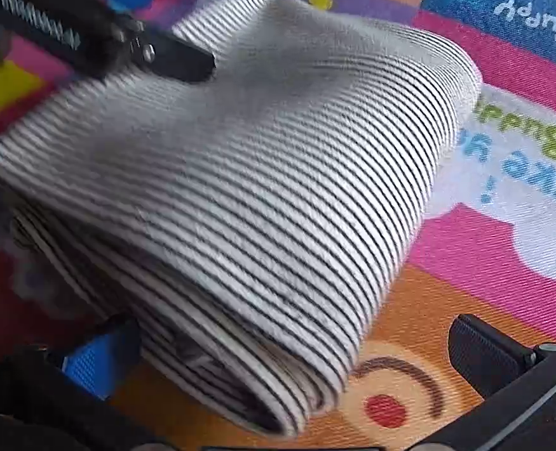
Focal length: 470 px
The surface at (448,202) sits 9.6 inches from the camera.
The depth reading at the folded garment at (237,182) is 5.4 inches.
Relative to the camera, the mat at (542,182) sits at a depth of 9.9 inches.
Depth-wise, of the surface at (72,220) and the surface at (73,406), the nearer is the surface at (73,406).
